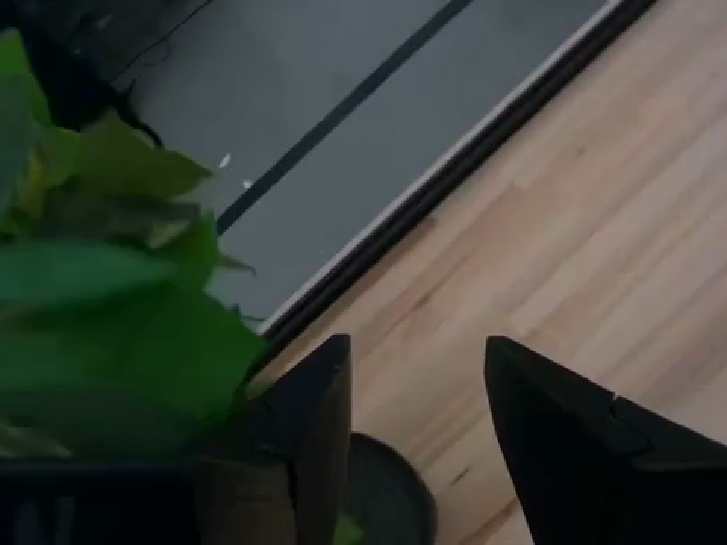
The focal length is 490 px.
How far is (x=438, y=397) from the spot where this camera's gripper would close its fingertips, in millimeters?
329

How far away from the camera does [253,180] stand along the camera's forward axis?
170.3 centimetres

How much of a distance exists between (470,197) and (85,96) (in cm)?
198.6

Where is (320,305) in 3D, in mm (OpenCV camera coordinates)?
(-43, 32, 489)

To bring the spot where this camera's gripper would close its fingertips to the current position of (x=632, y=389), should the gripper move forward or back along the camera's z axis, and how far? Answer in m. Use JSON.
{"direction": "forward", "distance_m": 0.263}

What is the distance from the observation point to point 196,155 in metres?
1.851

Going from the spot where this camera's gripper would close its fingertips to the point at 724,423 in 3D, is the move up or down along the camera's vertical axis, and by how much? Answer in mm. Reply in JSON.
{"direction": "down", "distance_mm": 89}

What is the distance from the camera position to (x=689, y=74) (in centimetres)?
45.2

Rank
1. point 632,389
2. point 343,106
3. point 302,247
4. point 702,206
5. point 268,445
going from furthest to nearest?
point 343,106 > point 302,247 > point 702,206 > point 632,389 > point 268,445

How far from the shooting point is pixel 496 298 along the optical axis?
0.436 meters

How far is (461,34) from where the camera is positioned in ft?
5.489

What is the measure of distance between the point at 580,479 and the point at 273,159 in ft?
5.666

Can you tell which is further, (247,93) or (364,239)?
(247,93)

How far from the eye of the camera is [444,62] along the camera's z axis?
1.650 metres

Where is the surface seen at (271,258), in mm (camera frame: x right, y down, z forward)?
(-296, -47, 1593)

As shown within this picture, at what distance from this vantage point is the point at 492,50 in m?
1.600

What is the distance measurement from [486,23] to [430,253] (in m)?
1.481

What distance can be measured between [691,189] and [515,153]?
0.513 ft

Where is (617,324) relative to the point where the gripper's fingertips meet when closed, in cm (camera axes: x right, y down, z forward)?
(19.4, 2.3, 28.4)

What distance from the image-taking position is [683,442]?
6.0 cm

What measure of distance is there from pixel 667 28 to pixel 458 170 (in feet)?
0.830

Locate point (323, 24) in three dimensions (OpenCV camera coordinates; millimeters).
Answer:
(-154, -951, 1884)

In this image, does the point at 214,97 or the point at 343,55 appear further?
the point at 214,97

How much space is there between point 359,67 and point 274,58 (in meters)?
0.382

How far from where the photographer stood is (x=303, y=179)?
166.5 cm

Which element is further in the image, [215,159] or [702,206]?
[215,159]

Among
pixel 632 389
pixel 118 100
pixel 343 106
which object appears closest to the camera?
pixel 632 389
